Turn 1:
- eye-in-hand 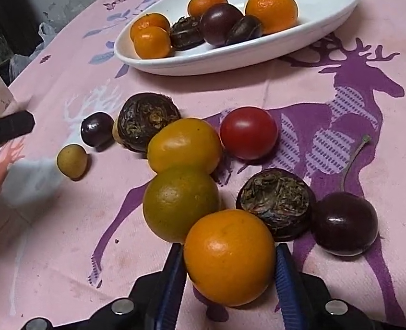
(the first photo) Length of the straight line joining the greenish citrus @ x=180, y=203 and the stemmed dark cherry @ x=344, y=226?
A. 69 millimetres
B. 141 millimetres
A
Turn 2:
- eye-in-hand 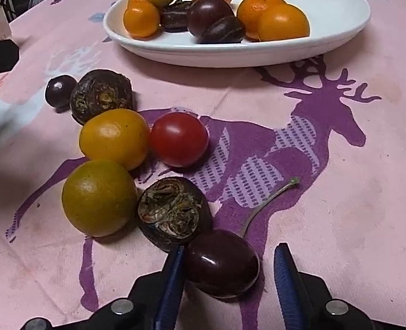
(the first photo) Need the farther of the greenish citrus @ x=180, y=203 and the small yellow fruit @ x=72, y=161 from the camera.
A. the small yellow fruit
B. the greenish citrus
A
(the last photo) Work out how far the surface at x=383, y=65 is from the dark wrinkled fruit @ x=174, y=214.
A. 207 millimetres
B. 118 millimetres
A
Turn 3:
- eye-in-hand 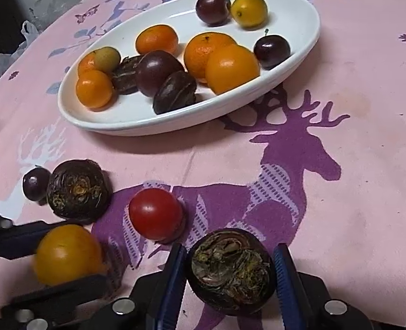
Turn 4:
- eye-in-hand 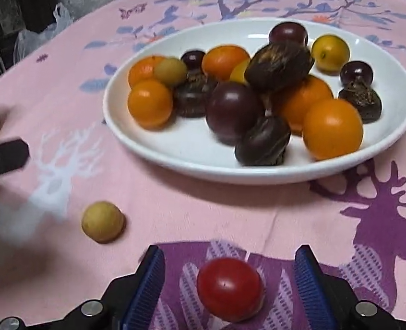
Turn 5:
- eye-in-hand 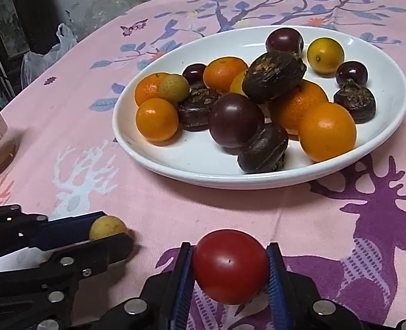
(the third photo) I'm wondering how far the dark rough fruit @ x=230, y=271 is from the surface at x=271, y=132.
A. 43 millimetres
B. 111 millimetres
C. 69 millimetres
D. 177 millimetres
B
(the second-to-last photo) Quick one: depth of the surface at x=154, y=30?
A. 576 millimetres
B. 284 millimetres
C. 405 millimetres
C
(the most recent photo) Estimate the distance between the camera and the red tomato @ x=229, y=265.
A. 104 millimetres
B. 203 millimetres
A
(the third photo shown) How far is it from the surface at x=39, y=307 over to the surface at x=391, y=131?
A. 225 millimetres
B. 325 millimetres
A
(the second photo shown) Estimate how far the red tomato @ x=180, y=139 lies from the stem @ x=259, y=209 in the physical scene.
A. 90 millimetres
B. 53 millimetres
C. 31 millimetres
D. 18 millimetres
B
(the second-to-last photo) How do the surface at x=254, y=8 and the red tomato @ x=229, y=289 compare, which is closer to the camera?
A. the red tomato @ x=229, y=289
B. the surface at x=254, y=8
A
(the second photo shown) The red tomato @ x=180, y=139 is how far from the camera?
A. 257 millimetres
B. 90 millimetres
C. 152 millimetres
C
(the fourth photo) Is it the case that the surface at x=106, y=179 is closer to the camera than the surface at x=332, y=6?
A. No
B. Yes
B
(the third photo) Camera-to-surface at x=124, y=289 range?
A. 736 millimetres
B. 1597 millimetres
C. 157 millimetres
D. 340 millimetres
C
